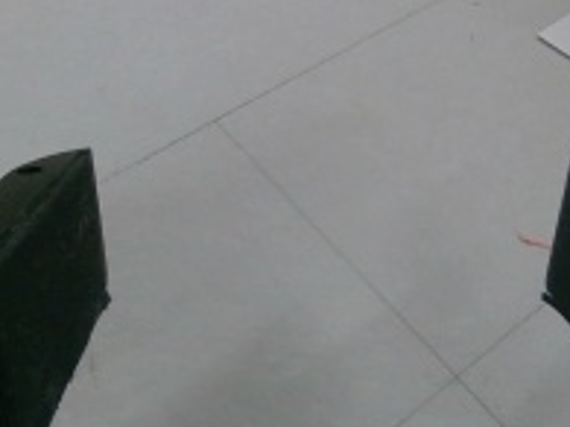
<question>Is it the spot at pixel (536, 1) or the spot at pixel (279, 223) that's closer to the camera?</question>
<answer>the spot at pixel (279, 223)</answer>
<question>how far away is the spot at pixel (343, 282) from the camera in this shot
Report lengths in meters.</question>
<answer>0.147 m</answer>
<question>Please verify whether the lens is less than 0.37 m from the spot at pixel (495, 109).</question>
<answer>yes</answer>
<question>How far is the spot at pixel (469, 168) from where the picture was taken (meters)?</question>
<answer>0.166 m</answer>
<question>What depth does the camera see the spot at pixel (366, 323) at (meters)?</question>
<answer>0.141 m</answer>
<question>What's the 3D distance the spot at pixel (138, 331) to the spot at pixel (366, 323) (meters)?</question>
<answer>0.051 m</answer>
<question>What's the range from the camera to the spot at pixel (138, 331) (meters)?</question>
<answer>0.139 m</answer>
